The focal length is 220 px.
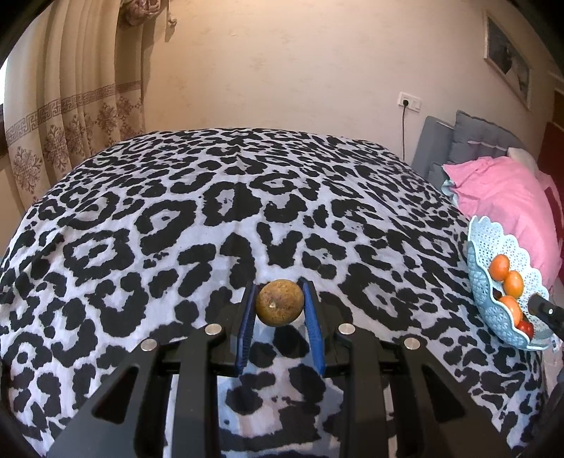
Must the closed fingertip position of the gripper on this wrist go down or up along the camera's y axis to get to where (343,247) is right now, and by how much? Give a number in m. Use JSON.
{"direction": "up", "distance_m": 0.020}

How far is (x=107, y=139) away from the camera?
2.086 feet

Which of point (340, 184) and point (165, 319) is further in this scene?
point (340, 184)

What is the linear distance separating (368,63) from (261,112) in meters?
0.677

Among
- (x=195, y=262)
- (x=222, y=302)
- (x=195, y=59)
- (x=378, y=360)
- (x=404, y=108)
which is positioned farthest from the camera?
(x=404, y=108)

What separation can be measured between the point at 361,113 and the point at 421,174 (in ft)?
1.885

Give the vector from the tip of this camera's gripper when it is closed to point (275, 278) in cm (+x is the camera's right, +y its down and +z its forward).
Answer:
(-0.3, 0.3, 4.8)

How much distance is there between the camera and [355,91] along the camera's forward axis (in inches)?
37.86

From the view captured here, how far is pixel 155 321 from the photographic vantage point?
0.131 metres

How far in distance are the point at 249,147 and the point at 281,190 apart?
6.19 inches

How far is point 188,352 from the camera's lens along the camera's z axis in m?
0.064

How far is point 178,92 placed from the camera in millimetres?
886

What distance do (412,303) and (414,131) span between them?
1405mm

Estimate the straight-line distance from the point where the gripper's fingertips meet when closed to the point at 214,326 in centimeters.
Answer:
5.7

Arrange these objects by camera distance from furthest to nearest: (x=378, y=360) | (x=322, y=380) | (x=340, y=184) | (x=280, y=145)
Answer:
(x=280, y=145) → (x=340, y=184) → (x=322, y=380) → (x=378, y=360)

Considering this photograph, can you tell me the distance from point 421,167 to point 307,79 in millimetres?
905

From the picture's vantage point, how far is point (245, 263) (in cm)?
18.6

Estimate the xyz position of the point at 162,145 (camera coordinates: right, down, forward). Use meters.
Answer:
(-0.231, -0.172, 0.358)

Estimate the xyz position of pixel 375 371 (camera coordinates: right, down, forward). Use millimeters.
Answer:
(31, 45, 55)

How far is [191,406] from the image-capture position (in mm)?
41

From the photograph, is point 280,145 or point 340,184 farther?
point 280,145

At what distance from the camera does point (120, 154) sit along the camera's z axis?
0.323m

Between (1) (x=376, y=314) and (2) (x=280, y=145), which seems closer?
(1) (x=376, y=314)

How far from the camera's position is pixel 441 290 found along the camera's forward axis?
7.14 inches

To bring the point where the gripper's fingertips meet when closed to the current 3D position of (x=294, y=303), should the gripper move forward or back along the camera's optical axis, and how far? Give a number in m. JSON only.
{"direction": "back", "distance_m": 0.020}

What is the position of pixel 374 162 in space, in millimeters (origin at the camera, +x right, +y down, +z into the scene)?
(202, -149, 412)

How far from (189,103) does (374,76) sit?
103.1 cm
